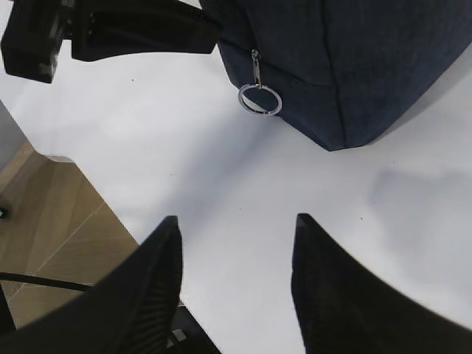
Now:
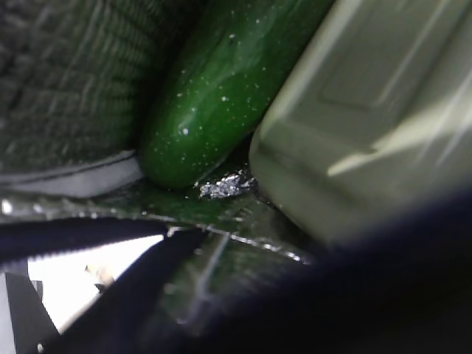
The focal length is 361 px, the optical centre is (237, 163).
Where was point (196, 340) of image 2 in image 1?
on the gripper
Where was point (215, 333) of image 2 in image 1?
on the gripper
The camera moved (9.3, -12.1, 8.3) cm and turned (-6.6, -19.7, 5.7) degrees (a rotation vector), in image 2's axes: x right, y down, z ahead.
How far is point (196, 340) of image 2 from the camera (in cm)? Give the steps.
Match in image 1: it moves with the camera, so can't triangulate
Depth by eye ≈ 5.8 cm
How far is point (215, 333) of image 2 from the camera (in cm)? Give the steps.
Match in image 1: it moves with the camera, so can't triangulate
Depth by eye ≈ 6.1 cm
